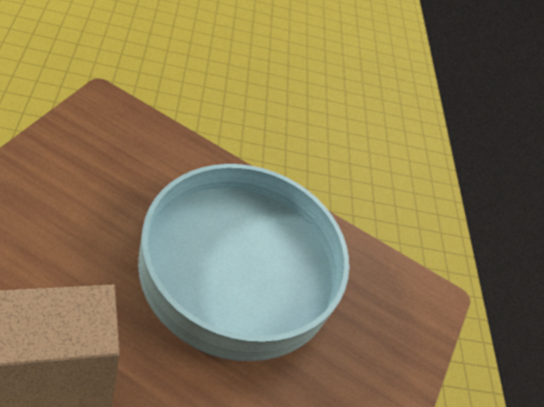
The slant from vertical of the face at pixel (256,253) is 90 degrees.
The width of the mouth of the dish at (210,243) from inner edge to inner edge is 12.9cm.
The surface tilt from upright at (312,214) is 0 degrees.
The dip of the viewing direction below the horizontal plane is 49 degrees.
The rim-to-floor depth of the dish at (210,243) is 2.3cm.
